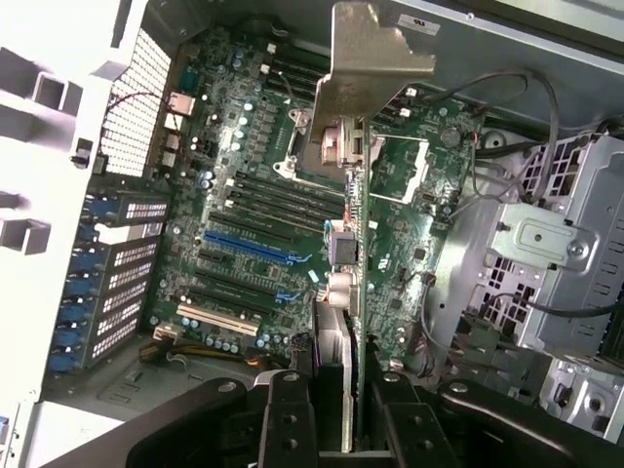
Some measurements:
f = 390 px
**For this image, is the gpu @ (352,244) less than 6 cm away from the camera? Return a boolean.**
false

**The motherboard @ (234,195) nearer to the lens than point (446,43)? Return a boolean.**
false

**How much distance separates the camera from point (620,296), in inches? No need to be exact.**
13 in

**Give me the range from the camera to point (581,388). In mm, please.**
315 mm

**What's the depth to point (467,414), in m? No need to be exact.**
0.09 m

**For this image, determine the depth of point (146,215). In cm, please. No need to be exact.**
35 cm

